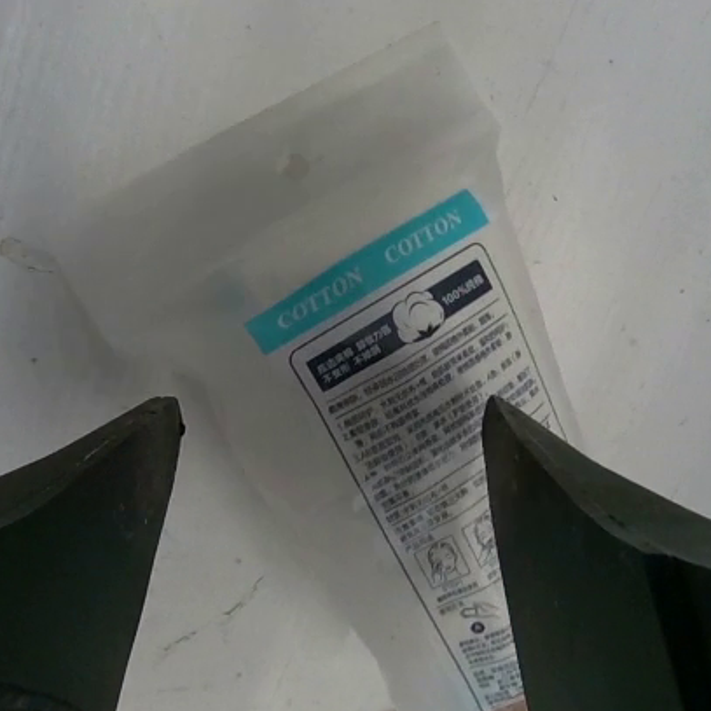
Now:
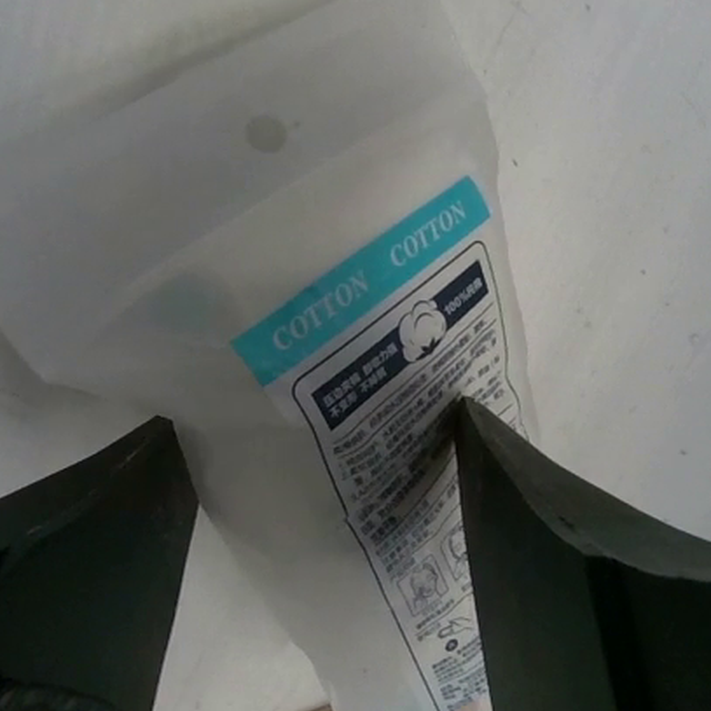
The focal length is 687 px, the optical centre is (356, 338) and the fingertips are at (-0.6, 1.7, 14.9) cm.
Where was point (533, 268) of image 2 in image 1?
[578, 291]
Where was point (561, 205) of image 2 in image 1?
[600, 233]
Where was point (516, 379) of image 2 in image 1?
[547, 380]
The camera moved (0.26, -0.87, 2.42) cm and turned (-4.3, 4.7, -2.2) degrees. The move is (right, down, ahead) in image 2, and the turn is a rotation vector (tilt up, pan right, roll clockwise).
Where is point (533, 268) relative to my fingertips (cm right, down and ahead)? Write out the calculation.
Same point in image 1: (578, 291)
Lens distortion: small
Corrected for the turn = (578, 291) rotated by (4.3, -4.7, 2.2) degrees = (521, 248)
Shift in y = 248 - 268 = -20 px
Pixels from centre = 248 - 338 = -90 px
Depth = (focal length · move down - pixels from centre · move ahead) / shift = (687 · (-0.87) - (-90) · 2.42) / (-20) = (-597.69 - (-217.8)) / (-20) = -379.89 / (-20) = 19.0 cm
Right of the camera = (x - centre x) · depth / focal length = (533 - 356) · 19.0 / 687 = 4.9 cm
Down from the camera = (y - centre y) · depth / focal length = (268 - 338) · 19.0 / 687 = -1.9 cm
From the fingertips = (right, down, depth) - fingertips = (4.9, -1.9, 19.0) - (-0.6, 1.7, 14.9) = (5.5, -3.6, 4.1) cm
Between the fingers? no
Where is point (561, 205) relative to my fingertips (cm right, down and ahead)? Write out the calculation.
Same point in image 1: (600, 233)
Lens distortion: small
Corrected for the turn = (600, 233) rotated by (4.3, -4.7, 2.2) degrees = (546, 191)
Shift in x = 546 - 561 = -15 px
Pixels from centre = 546 - 356 = 190 px
Depth = (focal length · move right - pixels from centre · move ahead) / shift = (687 · 0.26 - 190 · 2.42) / (-15) = (178.62 - 459.8) / (-15) = -281.18 / (-15) = 18.7 cm
Right of the camera = (x - centre x) · depth / focal length = (561 - 356) · 18.7 / 687 = 5.6 cm
Down from the camera = (y - centre y) · depth / focal length = (205 - 338) · 18.7 / 687 = -3.6 cm
From the fingertips = (right, down, depth) - fingertips = (5.6, -3.6, 18.7) - (-0.6, 1.7, 14.9) = (6.2, -5.3, 3.8) cm
Between the fingers? no
